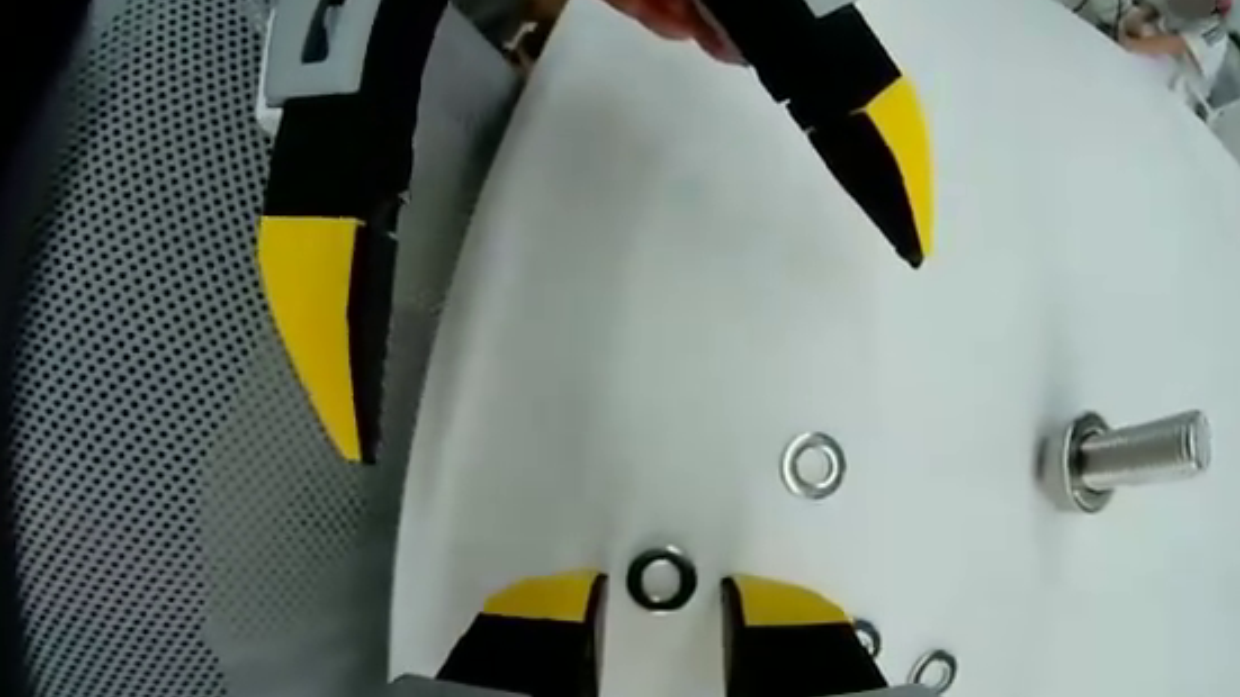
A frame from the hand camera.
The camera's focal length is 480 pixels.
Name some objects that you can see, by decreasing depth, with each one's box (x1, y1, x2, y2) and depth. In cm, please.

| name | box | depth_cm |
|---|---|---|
| metal ring washer | [781, 432, 846, 501] | 12.9 |
| silver metal bolt | [641, 558, 682, 603] | 12.5 |

